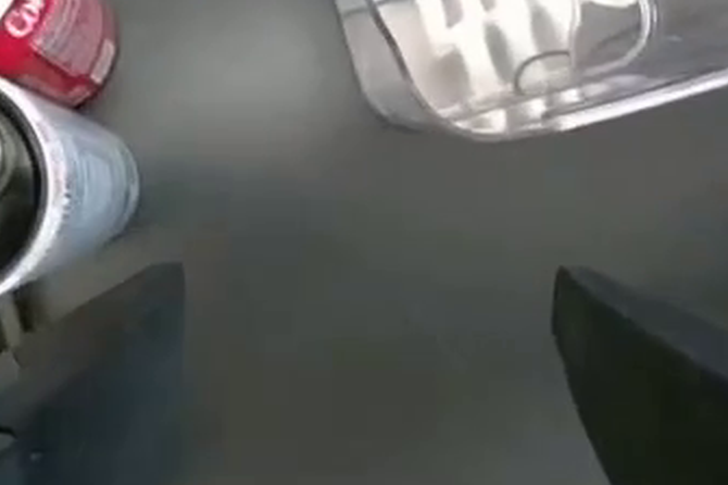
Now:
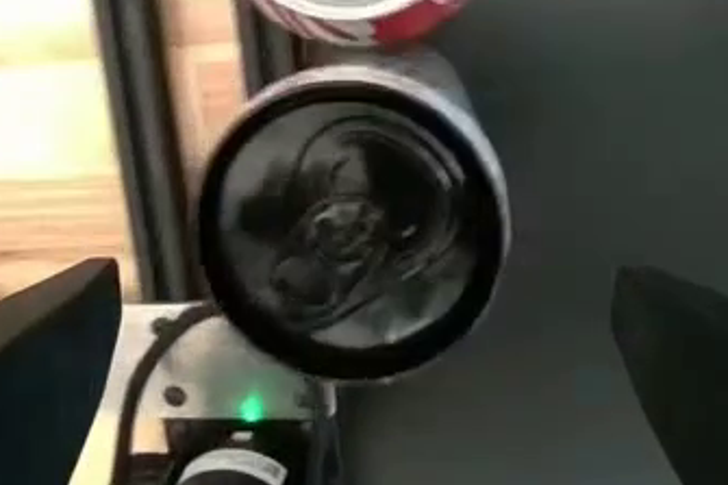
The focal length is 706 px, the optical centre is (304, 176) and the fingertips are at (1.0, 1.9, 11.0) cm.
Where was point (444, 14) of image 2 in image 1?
[29, 48]
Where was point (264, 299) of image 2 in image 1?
out of view
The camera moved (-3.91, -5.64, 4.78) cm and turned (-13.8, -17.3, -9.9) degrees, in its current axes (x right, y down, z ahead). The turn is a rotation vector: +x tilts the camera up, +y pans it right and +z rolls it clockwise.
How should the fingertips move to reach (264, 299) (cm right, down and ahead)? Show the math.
Same point in image 1: out of view, so can't triangulate
Depth ≈ 12.4 cm
Right of the camera = (x − centre x) × depth ÷ focal length = (264 − 304) × 12.4 ÷ 706 = -0.7 cm
Down from the camera = (y − centre y) × depth ÷ focal length = (299 − 176) × 12.4 ÷ 706 = 2.2 cm
Offset = (right, down, depth) − fingertips = (-0.7, 2.2, 12.4) − (1.0, 1.9, 11.0) = (-1.7, 0.3, 1.4) cm
Is that point where the fingertips would close? maybe
